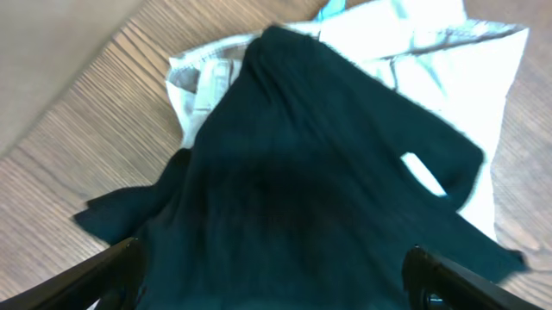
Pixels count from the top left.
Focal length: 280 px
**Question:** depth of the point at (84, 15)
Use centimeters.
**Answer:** The point at (84, 15) sits about 28 cm away.

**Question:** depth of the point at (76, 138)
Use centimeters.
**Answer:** The point at (76, 138) sits about 28 cm away.

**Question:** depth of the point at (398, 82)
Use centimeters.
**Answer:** The point at (398, 82) sits about 20 cm away.

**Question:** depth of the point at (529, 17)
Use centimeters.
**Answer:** The point at (529, 17) sits about 28 cm away.

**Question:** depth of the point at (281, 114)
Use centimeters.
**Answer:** The point at (281, 114) sits about 21 cm away.

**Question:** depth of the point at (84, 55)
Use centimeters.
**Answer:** The point at (84, 55) sits about 28 cm away.

